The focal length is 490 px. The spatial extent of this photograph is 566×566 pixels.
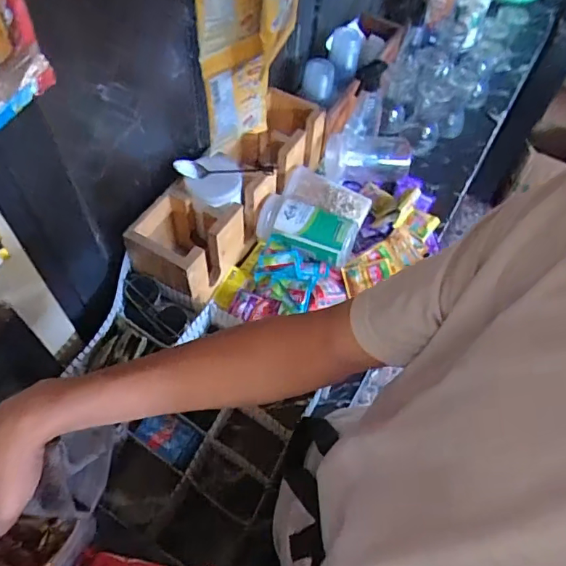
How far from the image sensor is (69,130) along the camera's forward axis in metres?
1.036

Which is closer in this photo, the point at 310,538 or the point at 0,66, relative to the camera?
the point at 0,66

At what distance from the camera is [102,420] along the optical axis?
402mm

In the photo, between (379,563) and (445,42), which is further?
(445,42)

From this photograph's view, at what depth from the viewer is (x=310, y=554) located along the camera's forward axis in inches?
18.10

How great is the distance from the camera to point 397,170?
3.403 feet

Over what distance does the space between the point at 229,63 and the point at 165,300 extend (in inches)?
17.75

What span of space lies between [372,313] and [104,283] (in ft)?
1.934

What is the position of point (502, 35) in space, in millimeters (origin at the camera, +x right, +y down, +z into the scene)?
(571, -645, 1271)

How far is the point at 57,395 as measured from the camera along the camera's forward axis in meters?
0.374

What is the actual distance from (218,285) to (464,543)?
2.248ft

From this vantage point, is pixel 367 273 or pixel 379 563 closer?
pixel 379 563

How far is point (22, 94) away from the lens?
0.938 feet

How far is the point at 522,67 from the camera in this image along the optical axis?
1.384 m

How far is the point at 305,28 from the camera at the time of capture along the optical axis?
3.321ft

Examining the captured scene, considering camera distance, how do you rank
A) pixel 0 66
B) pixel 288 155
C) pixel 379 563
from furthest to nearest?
1. pixel 288 155
2. pixel 379 563
3. pixel 0 66

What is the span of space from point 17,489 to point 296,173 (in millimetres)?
701

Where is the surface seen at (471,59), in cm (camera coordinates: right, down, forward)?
(47.9, -56.8, 124.2)

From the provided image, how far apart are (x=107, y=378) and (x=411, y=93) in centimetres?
102.8

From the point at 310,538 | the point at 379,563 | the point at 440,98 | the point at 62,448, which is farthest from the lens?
the point at 440,98

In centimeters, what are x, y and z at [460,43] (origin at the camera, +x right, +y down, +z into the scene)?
(44.3, -59.8, 121.8)

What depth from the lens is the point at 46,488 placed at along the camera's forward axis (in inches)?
15.73

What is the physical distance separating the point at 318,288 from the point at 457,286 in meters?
0.545
